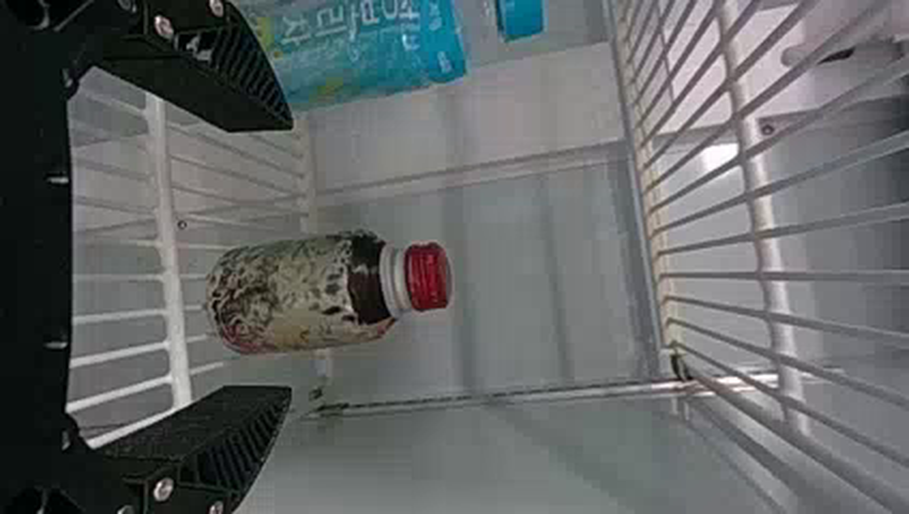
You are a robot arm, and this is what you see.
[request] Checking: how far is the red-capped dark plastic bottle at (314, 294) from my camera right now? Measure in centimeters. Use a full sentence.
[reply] From where the picture was taken, the red-capped dark plastic bottle at (314, 294) is about 24.2 cm away.
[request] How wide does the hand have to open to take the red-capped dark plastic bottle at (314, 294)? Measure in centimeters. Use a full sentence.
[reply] A gripper closing on the red-capped dark plastic bottle at (314, 294) needs an opening of about 6.1 cm.
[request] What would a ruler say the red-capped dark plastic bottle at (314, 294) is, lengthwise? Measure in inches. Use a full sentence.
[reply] Physically, the red-capped dark plastic bottle at (314, 294) is about 5.3 in in length.
